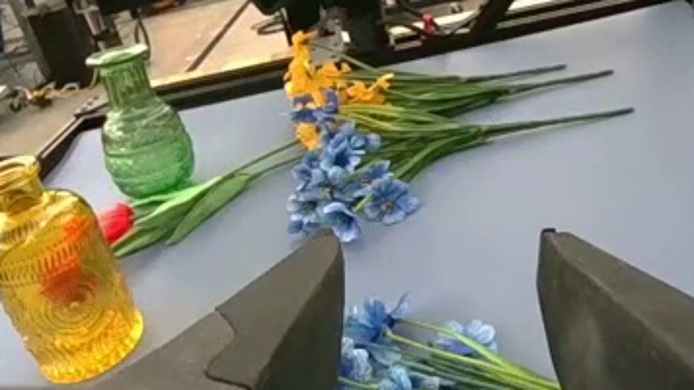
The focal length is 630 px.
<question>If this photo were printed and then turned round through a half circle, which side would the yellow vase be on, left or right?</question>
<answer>right</answer>
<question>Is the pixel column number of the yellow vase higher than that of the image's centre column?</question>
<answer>no</answer>
